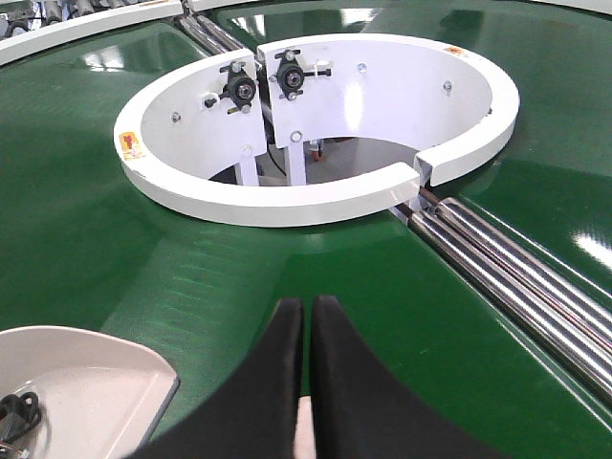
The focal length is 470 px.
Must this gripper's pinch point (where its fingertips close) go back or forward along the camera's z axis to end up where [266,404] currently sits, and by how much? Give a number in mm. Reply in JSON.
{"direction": "back", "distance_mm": 47}

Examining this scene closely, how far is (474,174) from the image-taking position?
0.64 m

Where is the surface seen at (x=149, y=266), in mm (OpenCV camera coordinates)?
(-178, 59, 536)

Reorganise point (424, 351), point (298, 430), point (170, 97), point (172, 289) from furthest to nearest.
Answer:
point (170, 97) > point (172, 289) > point (424, 351) > point (298, 430)

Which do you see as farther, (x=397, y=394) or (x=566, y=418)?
(x=566, y=418)

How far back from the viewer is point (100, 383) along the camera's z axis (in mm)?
417

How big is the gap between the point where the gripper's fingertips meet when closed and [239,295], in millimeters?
381

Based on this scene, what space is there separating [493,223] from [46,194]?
1.959 feet

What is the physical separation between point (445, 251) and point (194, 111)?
58.8 centimetres

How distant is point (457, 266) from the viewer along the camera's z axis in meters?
0.51

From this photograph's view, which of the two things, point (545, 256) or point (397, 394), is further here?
point (545, 256)

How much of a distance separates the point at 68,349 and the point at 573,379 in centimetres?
42.9

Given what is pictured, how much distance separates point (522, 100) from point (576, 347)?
0.51m

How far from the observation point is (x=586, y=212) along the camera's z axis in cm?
56.5

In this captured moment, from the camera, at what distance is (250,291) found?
495 millimetres

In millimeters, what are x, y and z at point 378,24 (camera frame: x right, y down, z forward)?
(180, -483, 1213)

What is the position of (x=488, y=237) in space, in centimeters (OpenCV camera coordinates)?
(20.5, 2.7, 54.1)

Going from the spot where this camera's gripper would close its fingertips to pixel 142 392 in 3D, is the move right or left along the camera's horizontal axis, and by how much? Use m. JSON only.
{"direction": "left", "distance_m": 0.140}

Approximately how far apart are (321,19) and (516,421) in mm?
1143

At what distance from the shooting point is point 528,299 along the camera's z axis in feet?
1.53

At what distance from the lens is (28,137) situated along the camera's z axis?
2.682 ft

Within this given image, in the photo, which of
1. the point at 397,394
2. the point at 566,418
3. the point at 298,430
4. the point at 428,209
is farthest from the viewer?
the point at 428,209

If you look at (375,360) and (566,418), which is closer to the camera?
(375,360)

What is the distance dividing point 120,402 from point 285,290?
180mm

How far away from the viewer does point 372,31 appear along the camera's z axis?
1.17 m

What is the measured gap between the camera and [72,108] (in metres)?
0.90

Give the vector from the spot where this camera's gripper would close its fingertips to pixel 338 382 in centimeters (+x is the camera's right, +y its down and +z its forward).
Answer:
(0.5, -0.2, -4.0)
